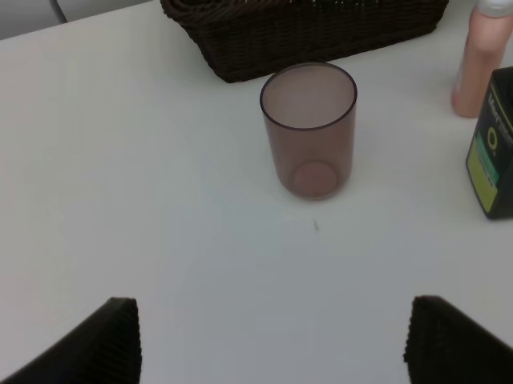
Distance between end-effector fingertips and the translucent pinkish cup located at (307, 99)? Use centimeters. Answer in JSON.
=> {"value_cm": 27.7}
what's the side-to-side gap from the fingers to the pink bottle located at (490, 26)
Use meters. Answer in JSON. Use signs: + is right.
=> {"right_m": 0.169}
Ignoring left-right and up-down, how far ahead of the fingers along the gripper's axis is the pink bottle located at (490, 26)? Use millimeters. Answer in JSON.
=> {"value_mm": 281}
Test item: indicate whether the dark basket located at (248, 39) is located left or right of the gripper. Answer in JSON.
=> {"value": "left"}
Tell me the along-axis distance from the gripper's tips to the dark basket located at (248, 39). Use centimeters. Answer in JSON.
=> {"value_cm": 36.5}
